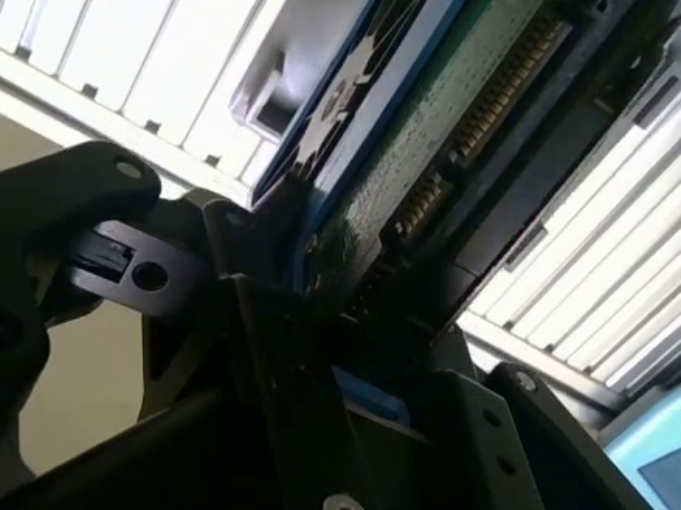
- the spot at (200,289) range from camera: 109 mm
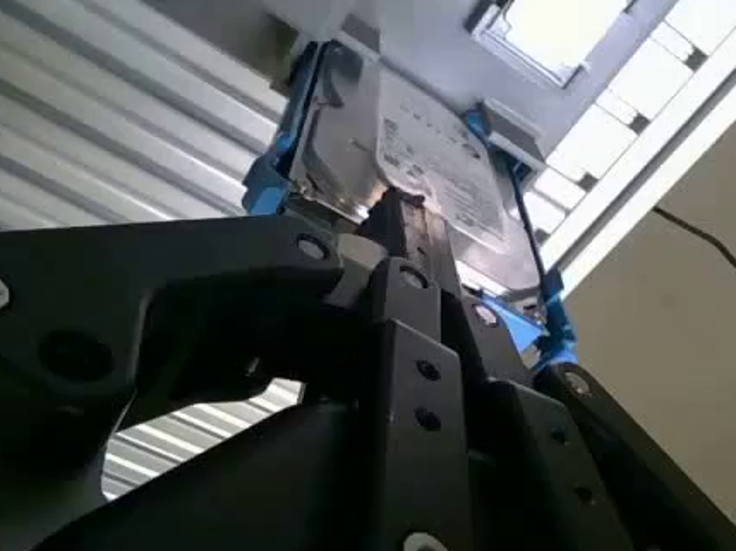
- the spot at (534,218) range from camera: 381 mm
